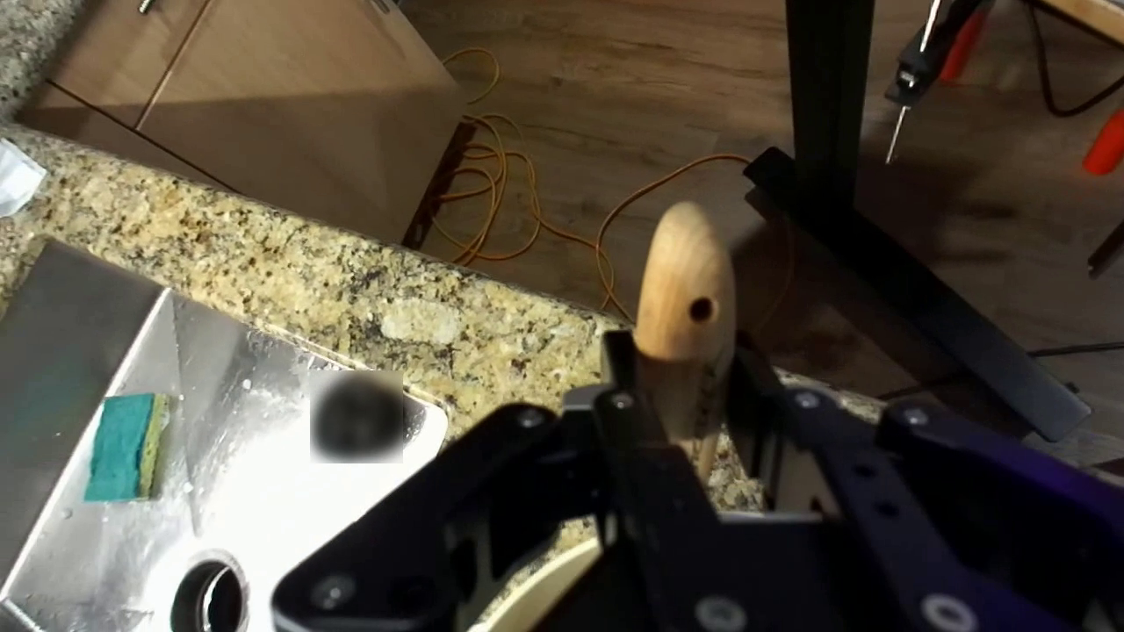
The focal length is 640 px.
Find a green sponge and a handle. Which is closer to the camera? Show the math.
Green sponge: pixel (134, 413), depth ≈ 69.7 cm
Handle: pixel (685, 317), depth ≈ 14.6 cm
Comparison: 14.6 < 69.7
Answer: handle
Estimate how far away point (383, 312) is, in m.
0.454
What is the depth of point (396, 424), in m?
0.596
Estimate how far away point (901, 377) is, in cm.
109.7
